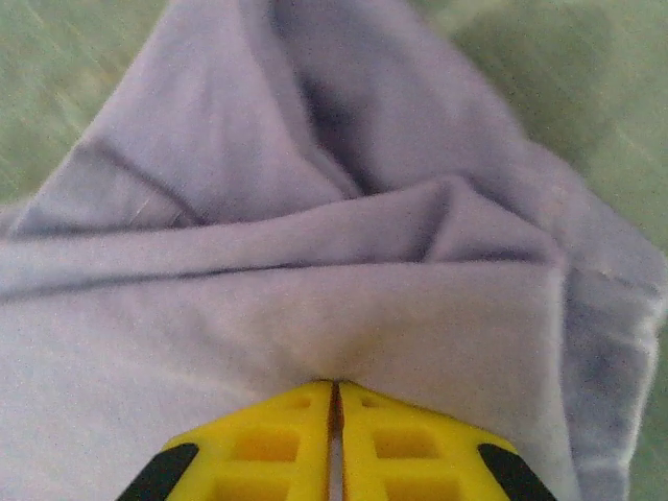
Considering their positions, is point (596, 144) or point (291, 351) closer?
point (596, 144)

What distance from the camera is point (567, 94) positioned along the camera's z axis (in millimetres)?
64

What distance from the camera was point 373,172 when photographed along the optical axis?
0.250ft

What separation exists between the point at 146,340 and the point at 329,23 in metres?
0.078

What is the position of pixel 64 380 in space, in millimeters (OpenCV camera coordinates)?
(-74, 36, 109)

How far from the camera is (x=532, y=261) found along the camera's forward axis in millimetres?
69

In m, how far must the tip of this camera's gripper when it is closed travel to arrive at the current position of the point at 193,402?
0.036

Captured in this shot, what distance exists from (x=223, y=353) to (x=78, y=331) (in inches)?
1.54

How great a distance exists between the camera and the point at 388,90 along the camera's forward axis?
0.235 ft

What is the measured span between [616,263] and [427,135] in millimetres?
39

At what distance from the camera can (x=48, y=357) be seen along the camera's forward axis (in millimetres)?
107

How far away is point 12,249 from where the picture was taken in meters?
0.098

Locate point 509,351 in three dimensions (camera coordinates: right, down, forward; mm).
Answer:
(31, 19, 73)

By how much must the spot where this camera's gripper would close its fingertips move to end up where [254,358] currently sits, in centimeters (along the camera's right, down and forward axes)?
(-1.9, -1.1, -0.5)

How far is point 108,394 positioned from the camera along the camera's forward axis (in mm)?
107

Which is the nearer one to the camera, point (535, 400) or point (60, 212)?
point (535, 400)

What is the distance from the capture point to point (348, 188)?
0.077 meters

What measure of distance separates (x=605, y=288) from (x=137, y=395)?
4.24 inches

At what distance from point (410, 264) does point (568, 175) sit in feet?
0.098

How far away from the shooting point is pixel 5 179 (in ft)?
0.368

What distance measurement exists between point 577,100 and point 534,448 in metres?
0.063

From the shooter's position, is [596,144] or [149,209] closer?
[596,144]

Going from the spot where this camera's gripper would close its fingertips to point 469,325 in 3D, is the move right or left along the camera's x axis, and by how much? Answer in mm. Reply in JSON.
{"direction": "right", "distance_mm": 23}

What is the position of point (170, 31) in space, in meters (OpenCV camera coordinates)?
(-0.033, -0.042, 0.079)
